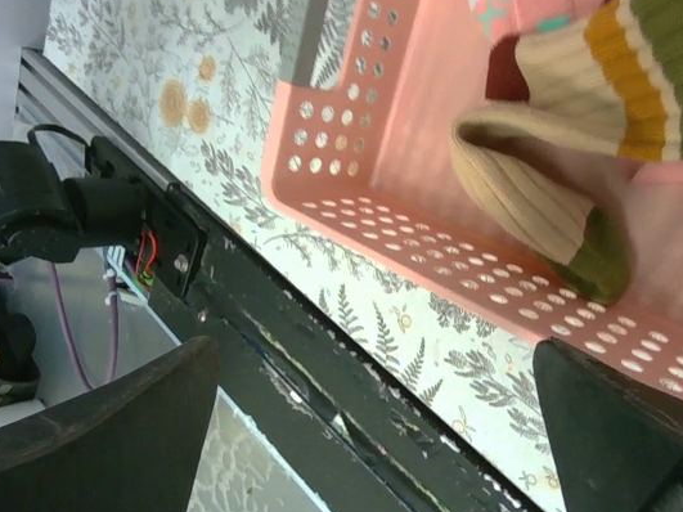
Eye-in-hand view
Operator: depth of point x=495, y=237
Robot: 0.307 m
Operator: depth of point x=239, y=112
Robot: 0.445 m
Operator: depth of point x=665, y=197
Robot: 0.246 m
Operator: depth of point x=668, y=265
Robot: 0.248 m
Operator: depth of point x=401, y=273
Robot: 0.254 m
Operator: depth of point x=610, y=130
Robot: 0.222 m
